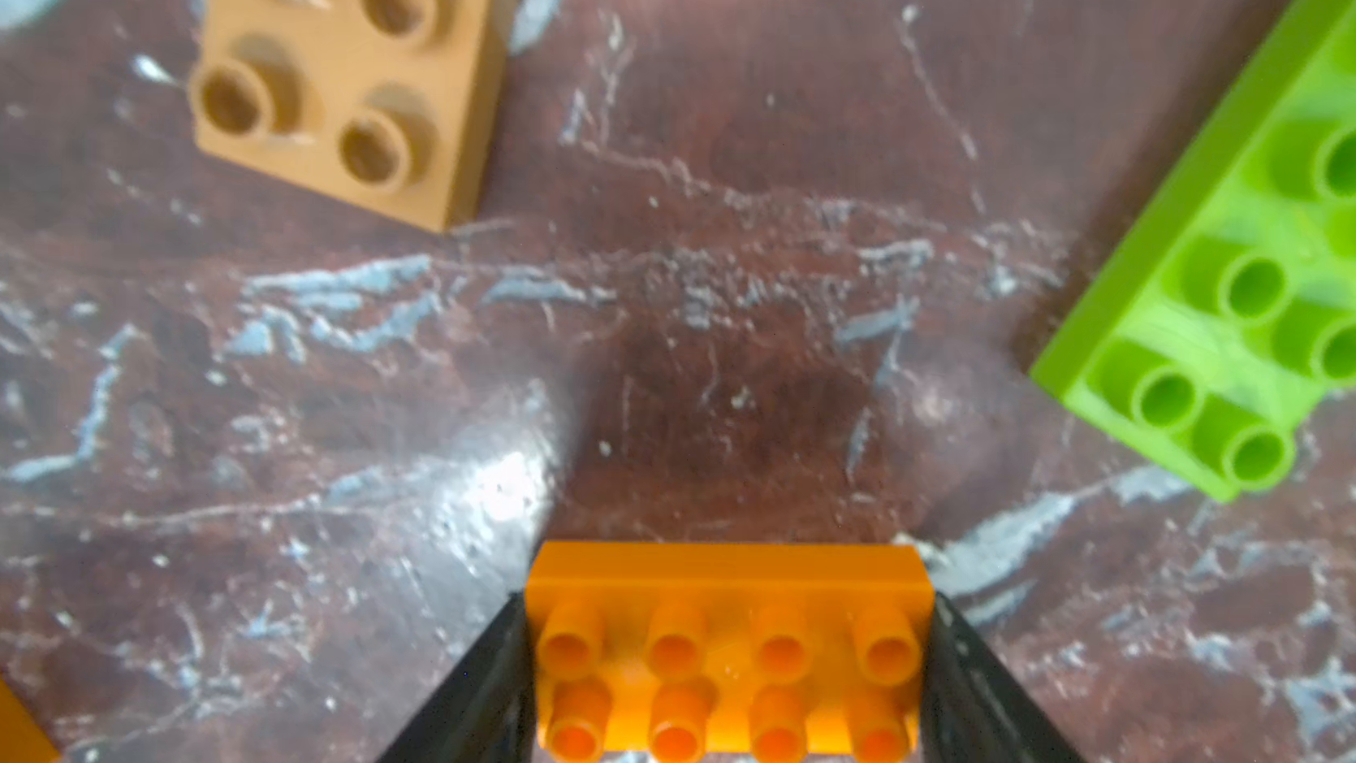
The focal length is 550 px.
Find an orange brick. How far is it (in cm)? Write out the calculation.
Position in the image: (701, 648)
Opposite edges: (535, 653), (921, 659)
Apparent size = sqrt((921 - 535)^2 + (659 - 653)^2) = 386 px
Actual size ≈ 5.8 cm
Depth = focal length * actual size / apparent size = 550 * 5.8 / 386 = 8.3 cm
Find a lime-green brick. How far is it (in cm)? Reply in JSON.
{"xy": [1329, 194], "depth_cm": 6.4}
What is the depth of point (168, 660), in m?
0.101
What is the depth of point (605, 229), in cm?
8.0
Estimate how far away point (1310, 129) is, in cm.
6.5
